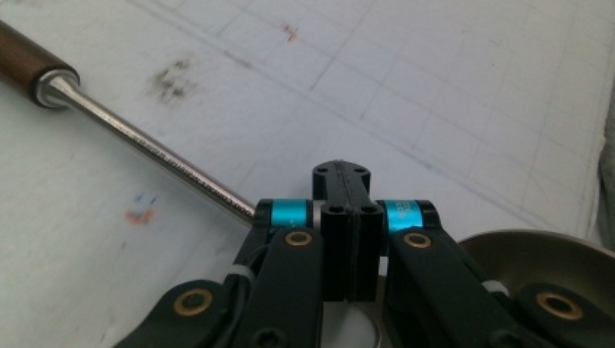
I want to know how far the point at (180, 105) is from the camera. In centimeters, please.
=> 12.0 centimetres
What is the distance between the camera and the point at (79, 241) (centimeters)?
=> 9.7 centimetres
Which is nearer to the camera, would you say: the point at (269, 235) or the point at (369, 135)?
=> the point at (269, 235)
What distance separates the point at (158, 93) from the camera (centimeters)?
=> 12.0 centimetres
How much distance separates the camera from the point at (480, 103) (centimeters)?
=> 14.0 centimetres
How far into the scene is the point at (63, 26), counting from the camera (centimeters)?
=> 12.6 centimetres
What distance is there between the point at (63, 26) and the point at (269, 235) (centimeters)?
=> 12.6 centimetres
